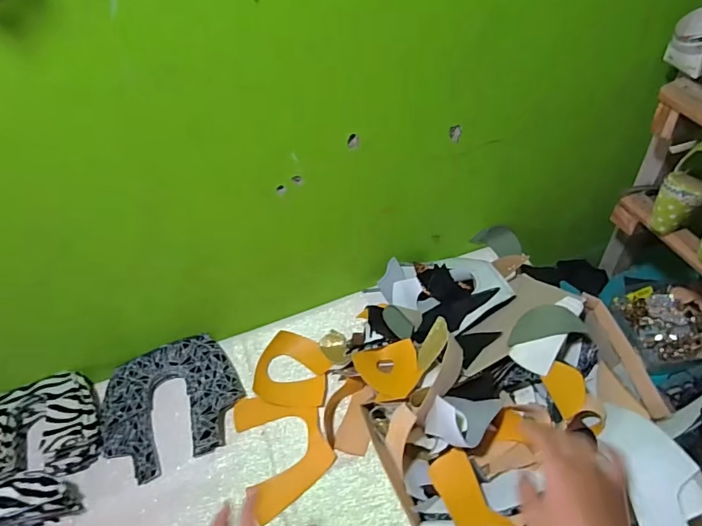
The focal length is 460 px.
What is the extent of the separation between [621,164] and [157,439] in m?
0.883

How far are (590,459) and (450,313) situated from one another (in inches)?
14.02

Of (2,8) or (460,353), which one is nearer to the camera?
(2,8)

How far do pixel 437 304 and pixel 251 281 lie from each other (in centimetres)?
30.3

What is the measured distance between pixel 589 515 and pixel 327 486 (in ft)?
1.169

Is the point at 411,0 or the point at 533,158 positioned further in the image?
the point at 533,158

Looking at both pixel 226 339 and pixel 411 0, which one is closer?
pixel 411 0

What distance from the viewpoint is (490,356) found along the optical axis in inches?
23.89

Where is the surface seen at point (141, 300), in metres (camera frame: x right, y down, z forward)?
(-0.311, 0.057, 0.711)

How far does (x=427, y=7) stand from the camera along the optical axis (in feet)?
1.681

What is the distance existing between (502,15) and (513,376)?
1.472 ft

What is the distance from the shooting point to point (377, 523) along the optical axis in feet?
1.904

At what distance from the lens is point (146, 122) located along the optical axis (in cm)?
54.0

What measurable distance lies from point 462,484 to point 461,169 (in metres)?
0.439

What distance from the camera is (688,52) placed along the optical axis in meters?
0.593

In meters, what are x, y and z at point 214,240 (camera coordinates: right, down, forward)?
(-0.198, -0.033, 0.687)

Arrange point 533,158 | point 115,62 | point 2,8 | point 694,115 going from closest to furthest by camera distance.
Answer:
1. point 2,8
2. point 115,62
3. point 694,115
4. point 533,158

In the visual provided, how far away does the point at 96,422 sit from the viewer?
27.24 inches

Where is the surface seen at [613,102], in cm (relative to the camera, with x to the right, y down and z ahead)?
(42.3, -25.9, 71.4)

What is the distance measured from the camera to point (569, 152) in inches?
29.77

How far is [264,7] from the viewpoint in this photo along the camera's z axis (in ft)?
1.517

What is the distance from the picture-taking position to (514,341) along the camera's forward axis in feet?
1.988

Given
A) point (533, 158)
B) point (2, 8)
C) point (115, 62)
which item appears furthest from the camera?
point (533, 158)
